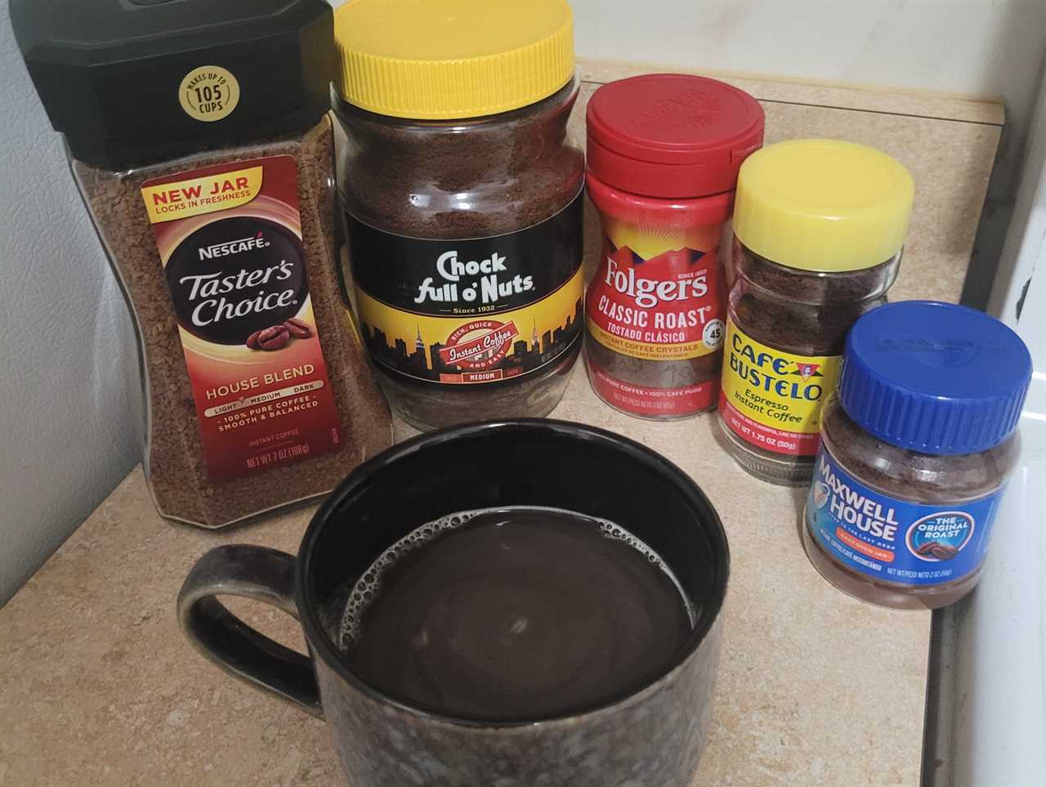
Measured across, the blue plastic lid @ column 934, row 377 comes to 5.9 centimeters.
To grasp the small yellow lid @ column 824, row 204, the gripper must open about 5.8 centimeters.
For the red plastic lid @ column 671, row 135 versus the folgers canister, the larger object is the folgers canister.
